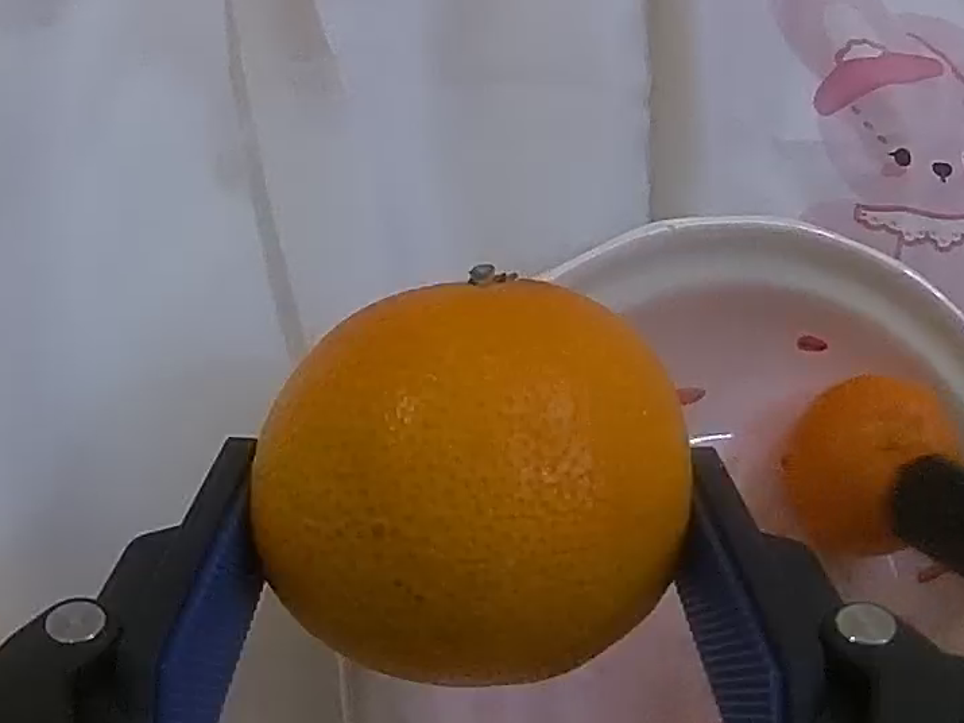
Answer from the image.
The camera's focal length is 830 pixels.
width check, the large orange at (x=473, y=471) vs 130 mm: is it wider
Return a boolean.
false
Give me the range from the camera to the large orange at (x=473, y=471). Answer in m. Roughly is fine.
0.09 m
